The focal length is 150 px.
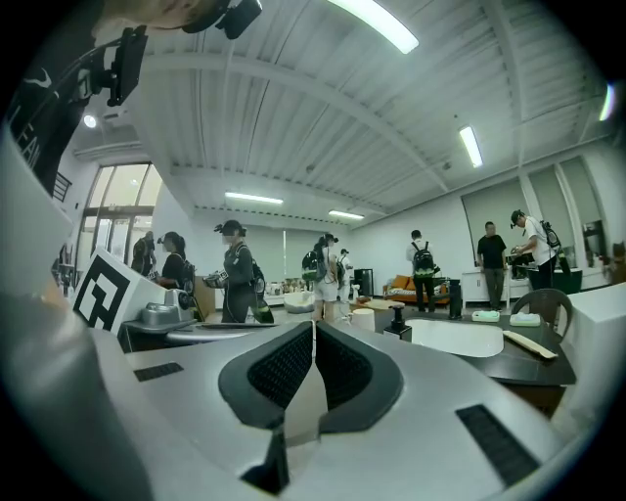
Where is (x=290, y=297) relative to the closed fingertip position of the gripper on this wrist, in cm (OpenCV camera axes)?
(-66.0, 126.9, 384.2)

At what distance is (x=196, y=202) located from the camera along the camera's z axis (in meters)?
3.15

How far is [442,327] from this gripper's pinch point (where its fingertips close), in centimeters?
72.5

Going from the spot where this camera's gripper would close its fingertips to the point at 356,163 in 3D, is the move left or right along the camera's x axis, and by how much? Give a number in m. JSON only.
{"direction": "right", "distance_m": 0.775}

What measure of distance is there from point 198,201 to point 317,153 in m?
3.23

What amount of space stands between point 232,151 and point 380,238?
14.994ft

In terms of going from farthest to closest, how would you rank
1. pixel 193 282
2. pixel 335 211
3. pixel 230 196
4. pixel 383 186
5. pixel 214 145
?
pixel 335 211 → pixel 383 186 → pixel 230 196 → pixel 214 145 → pixel 193 282

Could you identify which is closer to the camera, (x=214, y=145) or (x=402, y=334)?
(x=402, y=334)

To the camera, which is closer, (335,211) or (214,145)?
(214,145)

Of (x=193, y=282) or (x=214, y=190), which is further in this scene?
(x=214, y=190)

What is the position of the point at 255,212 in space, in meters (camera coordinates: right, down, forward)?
(-1.811, -1.167, 4.328)

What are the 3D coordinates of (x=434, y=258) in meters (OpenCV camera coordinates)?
(3.080, 0.216, 3.147)

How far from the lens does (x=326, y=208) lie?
4319mm

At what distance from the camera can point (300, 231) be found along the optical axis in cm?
500.0

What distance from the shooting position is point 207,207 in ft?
11.70

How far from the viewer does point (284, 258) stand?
469.0 cm

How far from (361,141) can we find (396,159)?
2.691ft

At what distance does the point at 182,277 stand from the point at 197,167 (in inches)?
78.99

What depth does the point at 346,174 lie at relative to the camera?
271.1 centimetres

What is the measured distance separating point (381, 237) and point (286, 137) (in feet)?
13.15

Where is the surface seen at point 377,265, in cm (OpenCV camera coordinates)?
(209.6, 51.1, 467.2)

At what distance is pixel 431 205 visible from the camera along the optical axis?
3213mm

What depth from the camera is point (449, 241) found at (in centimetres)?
284.9

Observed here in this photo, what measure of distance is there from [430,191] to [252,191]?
14.198 feet

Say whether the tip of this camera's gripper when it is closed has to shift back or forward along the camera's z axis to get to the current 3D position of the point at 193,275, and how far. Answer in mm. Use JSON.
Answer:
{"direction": "forward", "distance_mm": 1348}

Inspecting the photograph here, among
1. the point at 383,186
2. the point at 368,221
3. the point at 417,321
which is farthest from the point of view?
the point at 368,221

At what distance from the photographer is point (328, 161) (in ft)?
7.71
